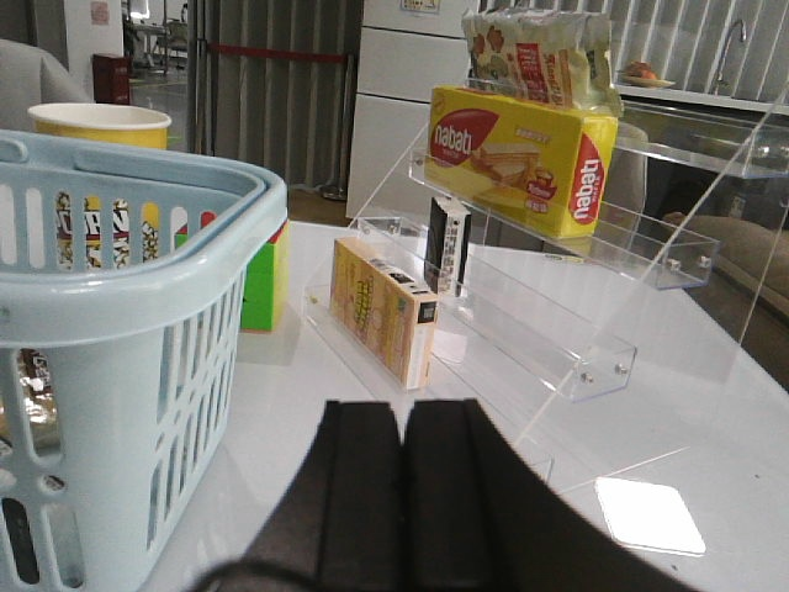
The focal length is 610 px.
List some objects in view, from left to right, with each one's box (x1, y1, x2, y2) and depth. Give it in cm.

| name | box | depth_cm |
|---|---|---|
| light blue plastic basket | [0, 131, 286, 592] | 32.4 |
| yellow cup | [28, 102, 171, 149] | 59.3 |
| green box | [175, 221, 290, 331] | 56.0 |
| orange and white box | [330, 237, 438, 390] | 50.6 |
| orange and white box | [425, 86, 618, 238] | 46.1 |
| beige snack pouch | [462, 7, 623, 116] | 48.0 |
| white square sticker | [595, 477, 706, 556] | 40.5 |

